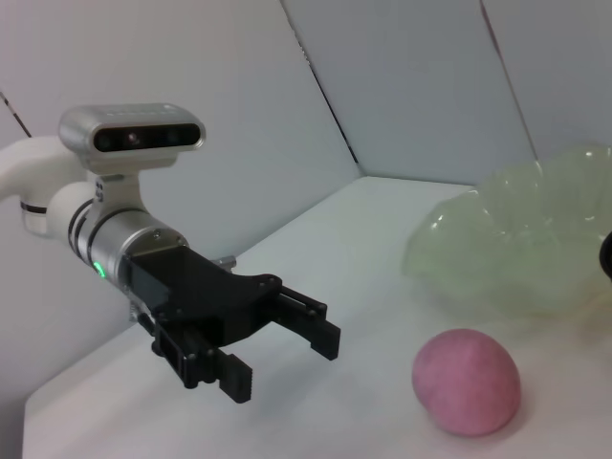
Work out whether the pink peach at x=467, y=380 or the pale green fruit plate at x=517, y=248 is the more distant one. the pale green fruit plate
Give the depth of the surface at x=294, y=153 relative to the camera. approximately 93.1 centimetres
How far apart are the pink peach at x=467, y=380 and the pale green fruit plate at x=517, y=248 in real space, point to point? approximately 21.9 centimetres
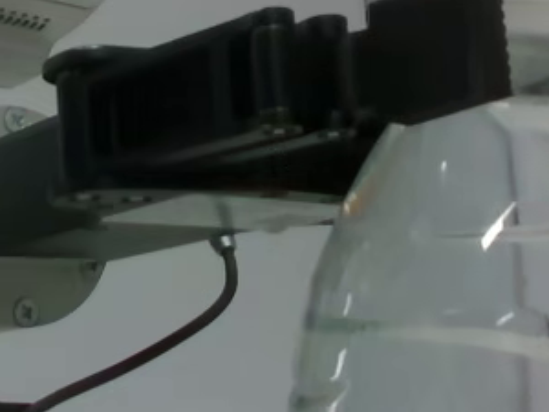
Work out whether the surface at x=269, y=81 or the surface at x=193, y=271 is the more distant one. the surface at x=193, y=271
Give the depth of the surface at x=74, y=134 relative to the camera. approximately 14.3 centimetres
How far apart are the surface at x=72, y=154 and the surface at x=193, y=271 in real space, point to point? approximately 63.2 centimetres
